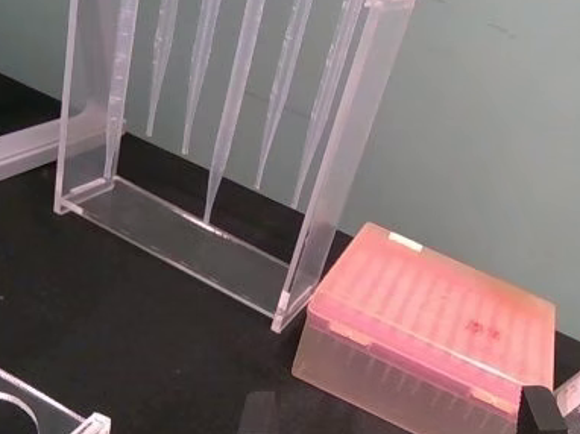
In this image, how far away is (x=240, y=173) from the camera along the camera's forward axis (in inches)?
31.88

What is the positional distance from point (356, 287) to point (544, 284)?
49.9 cm

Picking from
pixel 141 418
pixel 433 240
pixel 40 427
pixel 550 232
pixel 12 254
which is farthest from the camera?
pixel 433 240

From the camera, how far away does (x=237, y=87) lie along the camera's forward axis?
30.4cm

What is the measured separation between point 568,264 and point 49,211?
0.566 metres

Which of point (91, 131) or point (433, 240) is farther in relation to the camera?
point (433, 240)

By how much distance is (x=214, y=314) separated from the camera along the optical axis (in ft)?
1.058

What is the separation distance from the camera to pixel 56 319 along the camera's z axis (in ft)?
0.977

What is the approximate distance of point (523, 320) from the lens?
0.959 feet

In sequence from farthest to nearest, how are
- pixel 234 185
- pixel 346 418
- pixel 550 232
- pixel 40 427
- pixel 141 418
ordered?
pixel 550 232 > pixel 234 185 > pixel 346 418 > pixel 141 418 > pixel 40 427

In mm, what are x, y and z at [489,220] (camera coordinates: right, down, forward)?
(237, 4, 690)

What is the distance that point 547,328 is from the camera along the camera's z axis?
29.4cm

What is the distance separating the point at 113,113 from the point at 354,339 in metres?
0.183

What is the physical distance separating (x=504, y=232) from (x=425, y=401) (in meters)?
0.460

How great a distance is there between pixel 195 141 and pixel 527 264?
0.458 m

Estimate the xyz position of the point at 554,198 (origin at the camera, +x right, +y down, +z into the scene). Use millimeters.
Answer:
(301, -22, 651)

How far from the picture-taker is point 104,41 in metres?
0.323

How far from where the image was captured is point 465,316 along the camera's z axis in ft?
0.933

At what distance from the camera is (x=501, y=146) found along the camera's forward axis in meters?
0.649

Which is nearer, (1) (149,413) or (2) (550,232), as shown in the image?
(1) (149,413)

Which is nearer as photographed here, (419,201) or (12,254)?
(12,254)

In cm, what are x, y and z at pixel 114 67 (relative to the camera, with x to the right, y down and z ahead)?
(-9.2, -7.9, 32.7)

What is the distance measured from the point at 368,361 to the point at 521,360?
7.2 cm
